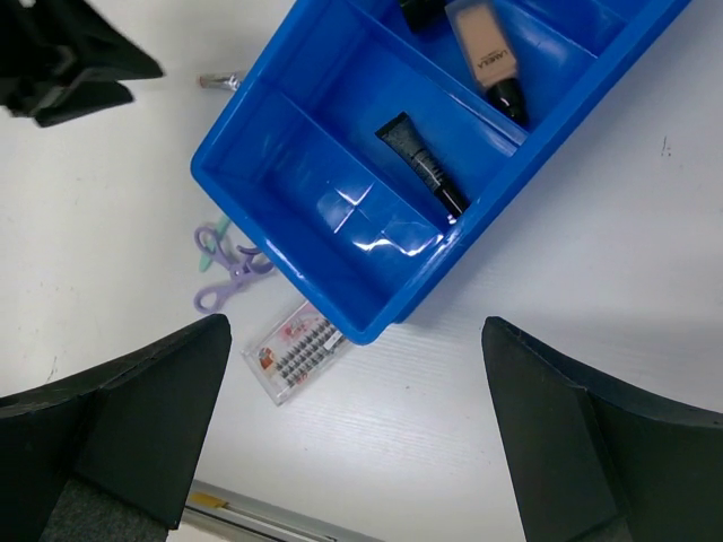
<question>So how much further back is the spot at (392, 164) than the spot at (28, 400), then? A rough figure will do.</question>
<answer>around 0.29 meters</answer>
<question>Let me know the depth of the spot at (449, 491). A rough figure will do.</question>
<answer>around 0.36 meters</answer>
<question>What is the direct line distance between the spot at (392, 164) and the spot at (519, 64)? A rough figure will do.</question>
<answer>around 0.12 meters</answer>
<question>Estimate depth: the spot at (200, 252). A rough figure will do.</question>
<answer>around 0.44 meters</answer>
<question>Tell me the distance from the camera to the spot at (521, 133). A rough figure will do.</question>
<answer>around 0.29 meters</answer>
